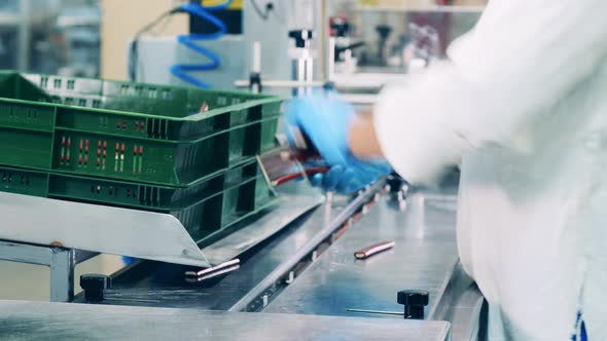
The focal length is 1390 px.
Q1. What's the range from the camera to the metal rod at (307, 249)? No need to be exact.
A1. 108 inches

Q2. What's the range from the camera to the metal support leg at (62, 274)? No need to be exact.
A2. 95 inches

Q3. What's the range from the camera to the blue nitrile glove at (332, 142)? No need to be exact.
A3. 100 inches

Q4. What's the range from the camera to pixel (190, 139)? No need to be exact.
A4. 96 inches

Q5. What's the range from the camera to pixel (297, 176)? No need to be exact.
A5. 121 inches

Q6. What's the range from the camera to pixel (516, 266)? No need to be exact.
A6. 92 inches

